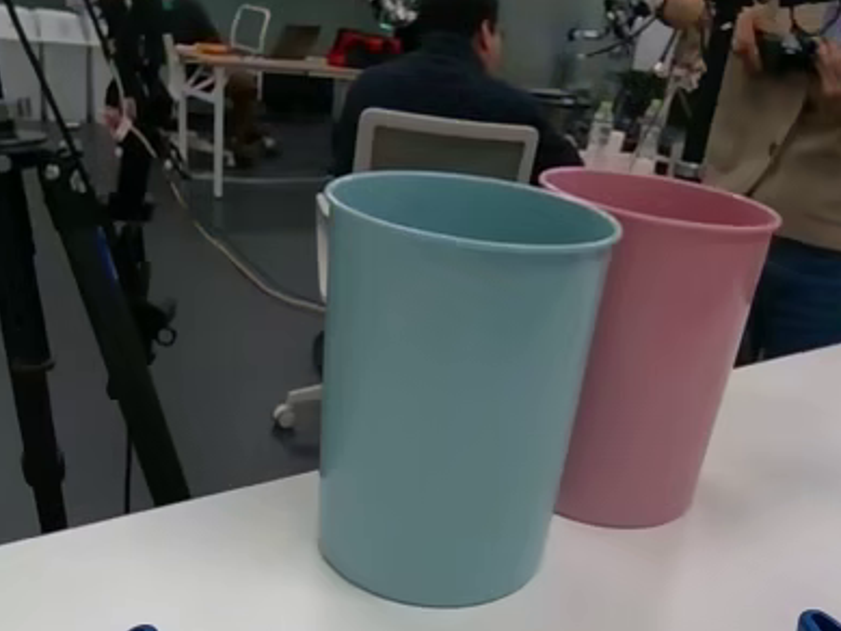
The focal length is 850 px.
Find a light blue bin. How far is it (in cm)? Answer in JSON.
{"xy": [450, 381], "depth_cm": 40.2}
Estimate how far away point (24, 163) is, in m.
0.628
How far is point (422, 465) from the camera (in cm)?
42.6
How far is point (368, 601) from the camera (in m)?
0.463
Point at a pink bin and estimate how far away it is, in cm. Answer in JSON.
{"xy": [653, 346], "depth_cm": 51.4}
